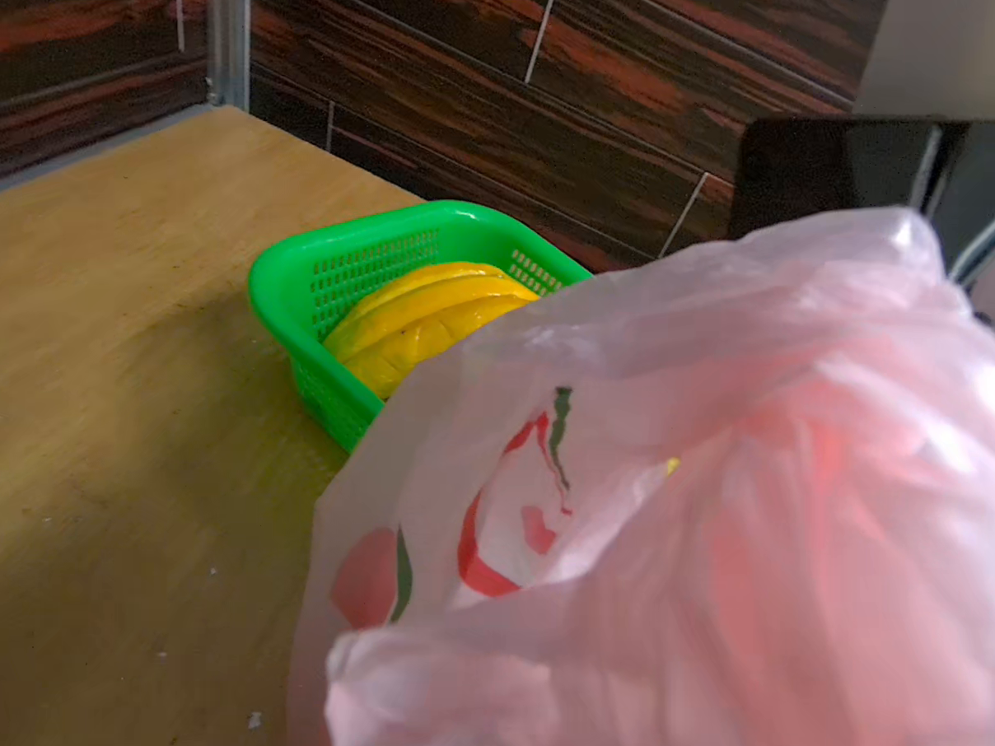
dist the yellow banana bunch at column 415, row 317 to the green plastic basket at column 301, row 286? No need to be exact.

around 8cm

